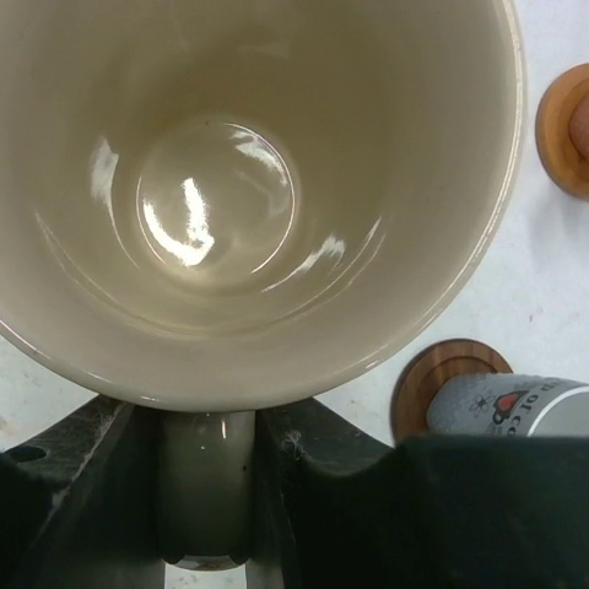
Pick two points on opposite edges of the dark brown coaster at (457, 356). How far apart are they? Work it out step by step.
True size ≈ 7.6 cm
Opposite edges: (391, 414), (489, 346)
Size in pixels = √((489 − 391)² + (414 − 346)²) = 119 px
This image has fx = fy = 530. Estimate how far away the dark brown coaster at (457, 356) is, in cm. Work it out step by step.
Depth = focal length × true size / size in pixels = 530 × 7.6 / 119 = 33.8 cm
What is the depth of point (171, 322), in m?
0.135
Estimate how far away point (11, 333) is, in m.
0.079
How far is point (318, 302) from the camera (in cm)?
11.9
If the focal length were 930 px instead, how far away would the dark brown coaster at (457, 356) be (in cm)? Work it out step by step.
Depth = focal length × true size / size in pixels = 930 × 7.6 / 119 = 59.4 cm
